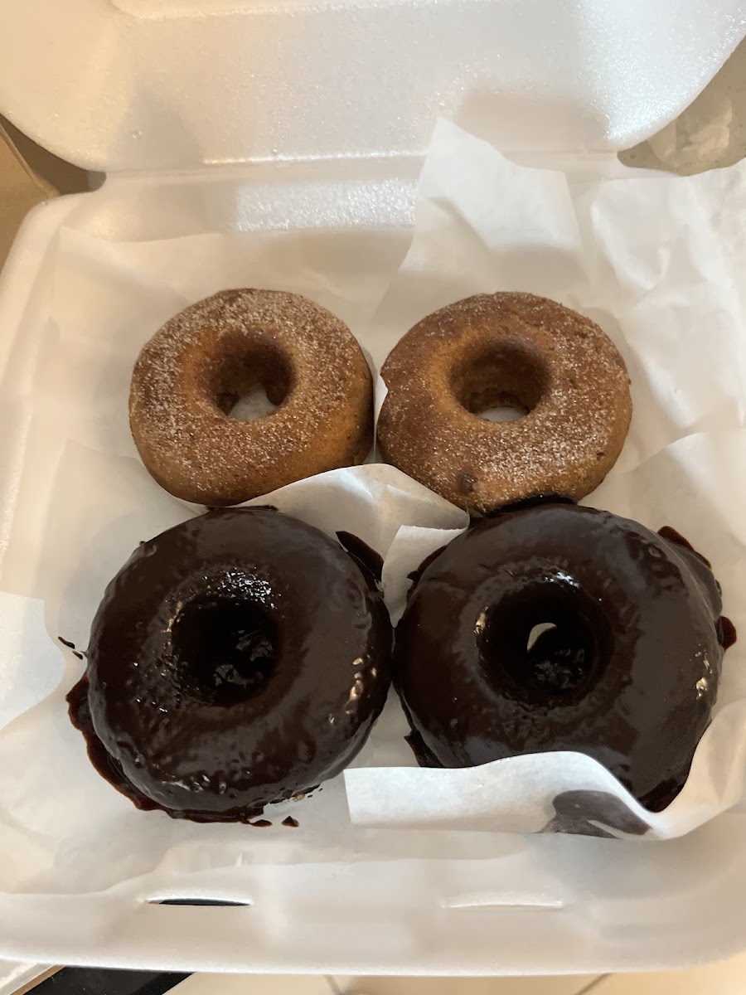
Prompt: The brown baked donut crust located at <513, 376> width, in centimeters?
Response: 7.6

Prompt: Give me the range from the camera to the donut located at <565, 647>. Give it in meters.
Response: 0.298

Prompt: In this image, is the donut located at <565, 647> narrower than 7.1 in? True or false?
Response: true

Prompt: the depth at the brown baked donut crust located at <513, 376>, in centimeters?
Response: 34.9

